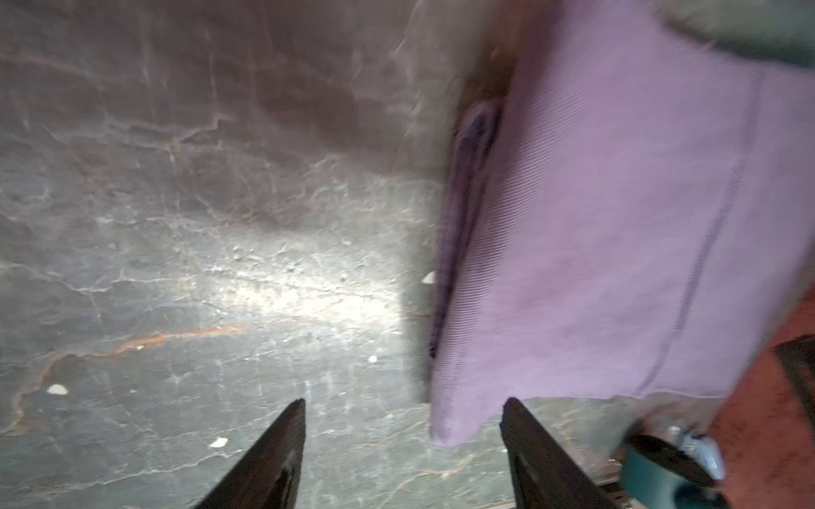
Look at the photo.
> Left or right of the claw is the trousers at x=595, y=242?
right
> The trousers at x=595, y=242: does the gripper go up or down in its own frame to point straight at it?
up
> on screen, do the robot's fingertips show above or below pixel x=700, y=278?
below
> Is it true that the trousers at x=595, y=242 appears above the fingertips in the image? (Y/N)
Y
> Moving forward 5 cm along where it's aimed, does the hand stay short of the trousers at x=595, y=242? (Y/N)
Y
